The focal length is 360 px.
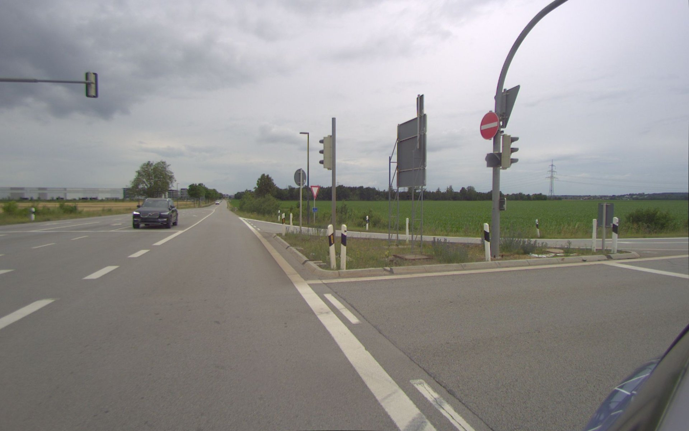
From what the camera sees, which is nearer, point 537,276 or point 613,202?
point 537,276

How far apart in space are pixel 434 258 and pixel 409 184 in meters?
4.27

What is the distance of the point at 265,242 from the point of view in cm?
1358

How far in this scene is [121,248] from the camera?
437 inches

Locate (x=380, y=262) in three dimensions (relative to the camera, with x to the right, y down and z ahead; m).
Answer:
(1.04, 1.26, 9.12)

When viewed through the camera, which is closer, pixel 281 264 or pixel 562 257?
pixel 281 264

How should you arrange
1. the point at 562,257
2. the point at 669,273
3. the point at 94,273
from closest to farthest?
the point at 94,273 < the point at 669,273 < the point at 562,257

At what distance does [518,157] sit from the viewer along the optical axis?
1007 cm

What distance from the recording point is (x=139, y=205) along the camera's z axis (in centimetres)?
2120

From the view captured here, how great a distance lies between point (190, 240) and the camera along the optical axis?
46.4 ft

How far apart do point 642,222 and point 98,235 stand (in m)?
30.2

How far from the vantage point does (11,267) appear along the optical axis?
301 inches

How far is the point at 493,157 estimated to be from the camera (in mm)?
9901

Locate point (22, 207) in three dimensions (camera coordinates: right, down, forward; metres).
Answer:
(-30.70, -0.39, 34.42)

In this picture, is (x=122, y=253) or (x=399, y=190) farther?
(x=399, y=190)

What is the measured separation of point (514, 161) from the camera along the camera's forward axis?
33.2ft

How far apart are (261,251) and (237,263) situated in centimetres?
224

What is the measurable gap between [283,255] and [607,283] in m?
7.54

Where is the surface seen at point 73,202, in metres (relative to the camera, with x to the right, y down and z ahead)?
(-35.22, -1.08, 47.14)

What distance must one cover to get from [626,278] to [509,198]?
11.0ft

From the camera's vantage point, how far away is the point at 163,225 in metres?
22.2

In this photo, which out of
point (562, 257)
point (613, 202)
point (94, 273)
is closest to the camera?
point (94, 273)

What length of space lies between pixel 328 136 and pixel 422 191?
3698 mm
